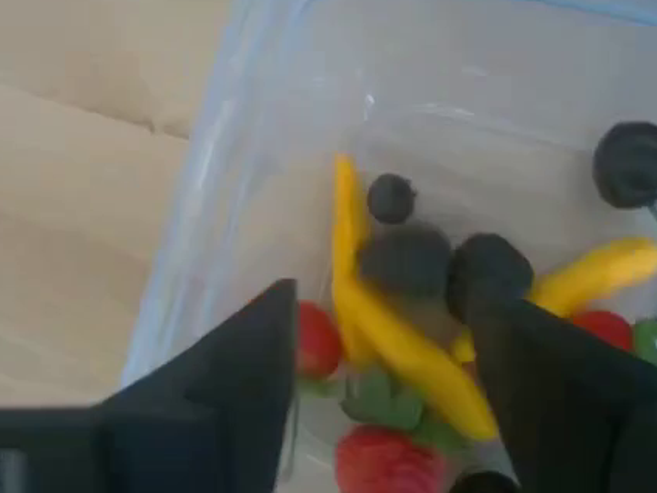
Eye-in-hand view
Q1. depth from camera for the green stem at pixel <653, 208>
A1. 6 inches

Q2. Report the point-to-point distance between the red strawberry at pixel <388, 470> and the green stem at pixel <653, 208>.
A2. 4 inches

Q3. Tell me the distance between the camera and the red strawberry at pixel <388, 470>.
A3. 5 inches

